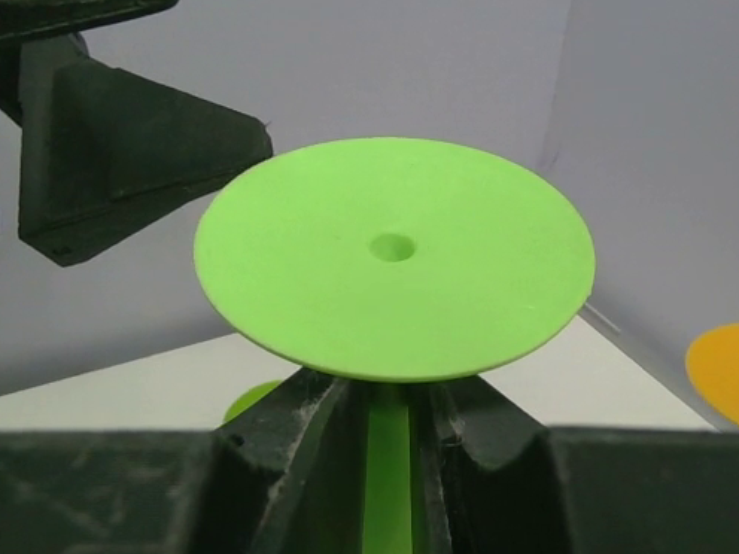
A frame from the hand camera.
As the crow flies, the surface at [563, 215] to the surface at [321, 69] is 55 centimetres.
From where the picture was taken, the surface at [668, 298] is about 69 centimetres away.
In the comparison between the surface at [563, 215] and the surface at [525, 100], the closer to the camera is the surface at [563, 215].
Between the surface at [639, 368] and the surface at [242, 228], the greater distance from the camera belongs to the surface at [639, 368].
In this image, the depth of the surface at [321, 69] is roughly 61 centimetres.
